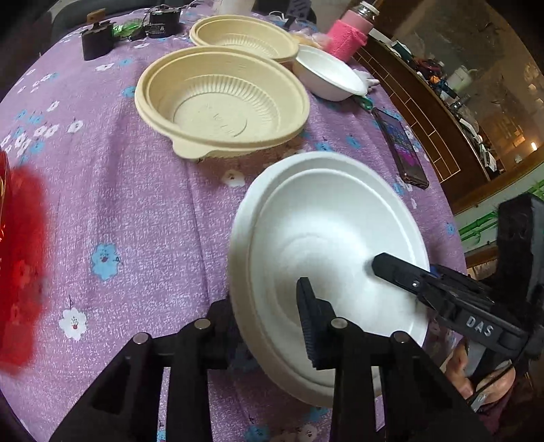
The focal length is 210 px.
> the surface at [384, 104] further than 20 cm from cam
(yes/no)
yes
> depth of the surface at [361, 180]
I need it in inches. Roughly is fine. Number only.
6
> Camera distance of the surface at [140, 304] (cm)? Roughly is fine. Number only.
11
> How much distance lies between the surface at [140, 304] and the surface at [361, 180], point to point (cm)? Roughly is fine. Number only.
17
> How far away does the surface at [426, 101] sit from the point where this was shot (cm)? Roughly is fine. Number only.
61
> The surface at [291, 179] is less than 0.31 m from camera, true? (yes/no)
yes
